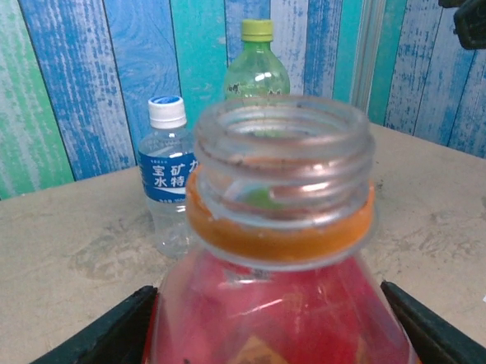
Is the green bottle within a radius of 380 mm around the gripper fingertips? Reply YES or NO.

YES

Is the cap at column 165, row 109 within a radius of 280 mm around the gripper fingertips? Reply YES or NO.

YES

